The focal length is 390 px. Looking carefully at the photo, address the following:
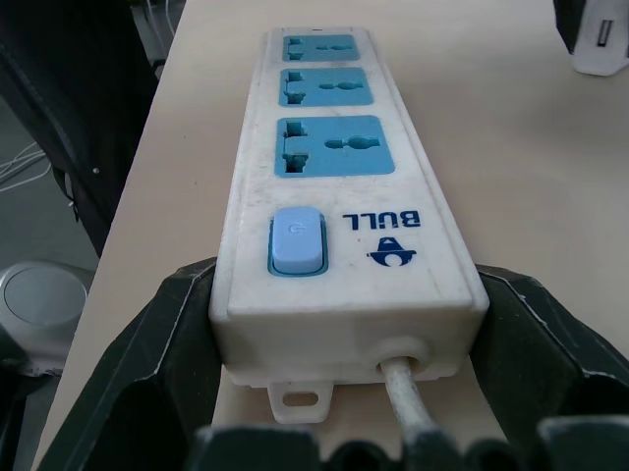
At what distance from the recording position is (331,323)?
74mm

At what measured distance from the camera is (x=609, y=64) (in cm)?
19.5

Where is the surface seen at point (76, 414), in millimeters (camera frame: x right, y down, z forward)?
(-34, 26, 56)

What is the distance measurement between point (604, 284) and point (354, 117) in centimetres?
9.1

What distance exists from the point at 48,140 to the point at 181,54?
435 millimetres

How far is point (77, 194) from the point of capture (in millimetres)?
667

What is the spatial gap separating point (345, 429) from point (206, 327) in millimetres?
47

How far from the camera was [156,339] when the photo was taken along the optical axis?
0.062 metres

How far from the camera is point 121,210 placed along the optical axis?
15.6 centimetres

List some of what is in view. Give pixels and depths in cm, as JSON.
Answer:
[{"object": "charger", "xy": [600, 44], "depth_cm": 19.1}, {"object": "switch", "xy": [296, 241], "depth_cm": 8.1}]

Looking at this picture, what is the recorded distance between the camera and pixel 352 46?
174mm

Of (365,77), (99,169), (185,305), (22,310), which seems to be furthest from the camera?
(99,169)

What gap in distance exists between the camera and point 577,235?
127 mm

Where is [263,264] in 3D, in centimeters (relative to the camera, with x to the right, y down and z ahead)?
(-0.9, 0.6, 8.0)

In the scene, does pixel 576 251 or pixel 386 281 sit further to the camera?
pixel 576 251

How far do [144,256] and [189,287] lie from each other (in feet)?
0.235

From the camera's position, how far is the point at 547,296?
2.79 inches

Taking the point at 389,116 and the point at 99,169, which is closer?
the point at 389,116
